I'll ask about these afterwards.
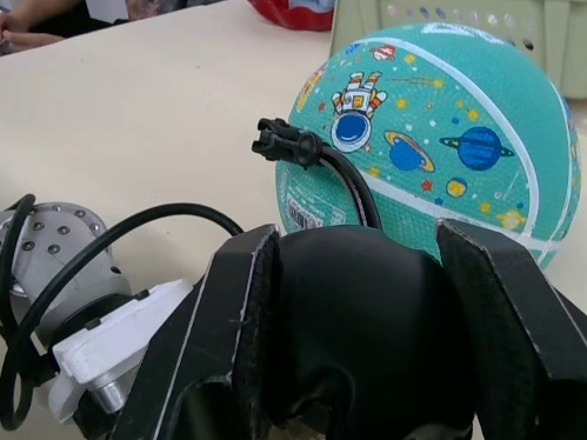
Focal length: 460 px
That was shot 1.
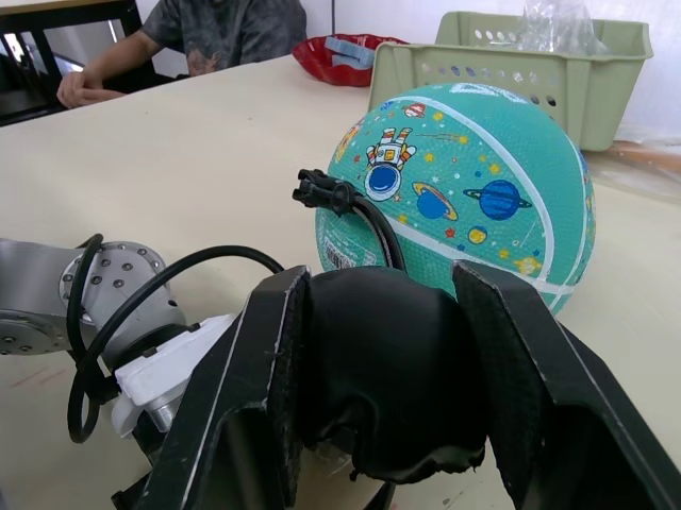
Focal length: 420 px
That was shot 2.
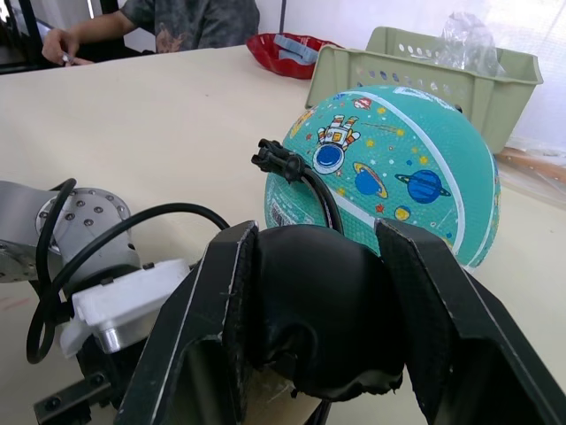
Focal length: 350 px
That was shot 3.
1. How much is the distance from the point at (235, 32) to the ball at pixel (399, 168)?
102.9 cm
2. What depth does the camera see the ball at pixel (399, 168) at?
20.3 cm
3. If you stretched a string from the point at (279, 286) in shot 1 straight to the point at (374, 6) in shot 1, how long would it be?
52.5 cm
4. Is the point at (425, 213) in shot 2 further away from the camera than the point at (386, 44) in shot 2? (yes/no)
no
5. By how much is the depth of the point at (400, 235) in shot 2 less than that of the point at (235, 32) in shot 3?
84.7 cm
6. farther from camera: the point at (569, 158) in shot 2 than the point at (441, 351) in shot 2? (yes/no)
yes
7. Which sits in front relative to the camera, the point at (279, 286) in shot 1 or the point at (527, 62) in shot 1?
the point at (279, 286) in shot 1
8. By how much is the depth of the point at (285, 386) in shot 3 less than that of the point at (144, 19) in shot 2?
123.2 cm
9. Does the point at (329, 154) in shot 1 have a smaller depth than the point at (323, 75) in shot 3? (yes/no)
yes
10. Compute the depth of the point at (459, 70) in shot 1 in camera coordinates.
21.2 cm
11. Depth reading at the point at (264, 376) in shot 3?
8.6 cm
